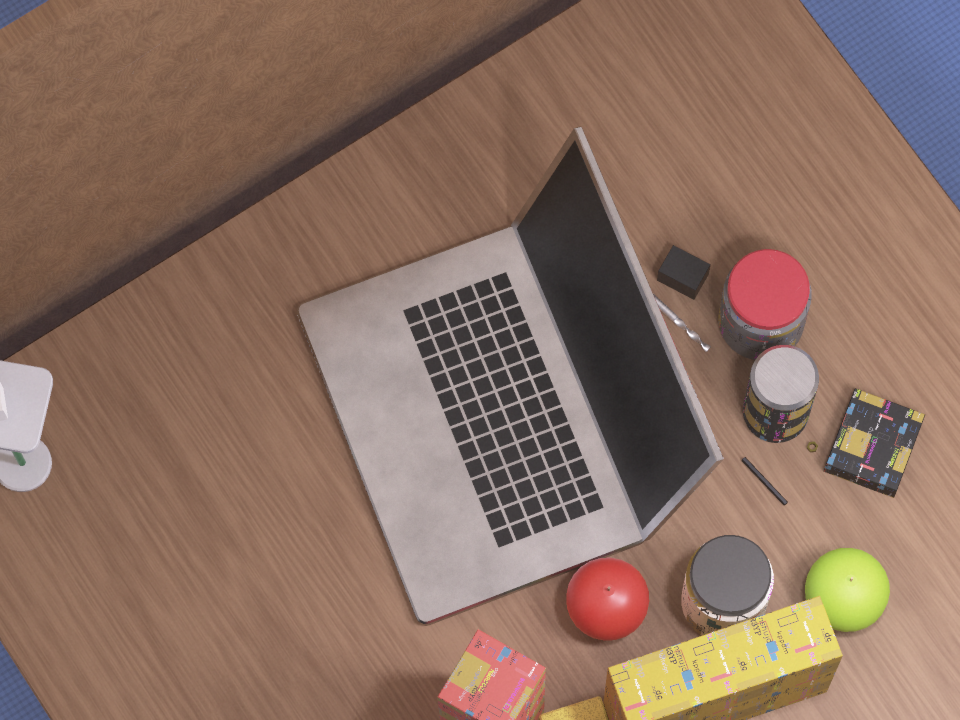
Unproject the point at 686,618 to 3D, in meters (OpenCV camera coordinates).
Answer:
(0.201, 0.252, 3.204)

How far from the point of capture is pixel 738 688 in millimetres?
3024

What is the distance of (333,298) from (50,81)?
506 mm

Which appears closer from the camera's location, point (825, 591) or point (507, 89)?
point (825, 591)

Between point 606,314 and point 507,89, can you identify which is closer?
point 606,314

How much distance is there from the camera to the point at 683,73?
3387mm

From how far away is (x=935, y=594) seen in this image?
321.9cm

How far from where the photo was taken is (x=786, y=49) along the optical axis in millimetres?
3393

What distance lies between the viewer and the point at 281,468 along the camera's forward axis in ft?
10.712

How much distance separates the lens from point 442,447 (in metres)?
3.257

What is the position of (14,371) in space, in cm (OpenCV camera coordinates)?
(-43.4, 1.1, 307.1)

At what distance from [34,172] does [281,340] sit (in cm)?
37.2

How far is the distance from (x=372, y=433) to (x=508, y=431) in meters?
0.135

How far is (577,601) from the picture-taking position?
3158 mm

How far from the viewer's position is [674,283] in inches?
129.87

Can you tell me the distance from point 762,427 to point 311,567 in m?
0.464
